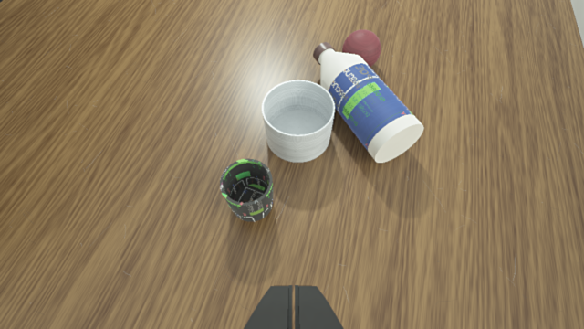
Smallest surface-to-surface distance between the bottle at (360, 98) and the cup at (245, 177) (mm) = 123 mm
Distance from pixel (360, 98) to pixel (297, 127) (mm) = 96 mm
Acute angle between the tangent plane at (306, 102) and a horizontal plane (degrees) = 89 degrees
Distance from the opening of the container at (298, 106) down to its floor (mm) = 55 mm
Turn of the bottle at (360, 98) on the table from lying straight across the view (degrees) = 63 degrees
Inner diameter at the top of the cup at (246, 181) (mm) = 49 mm
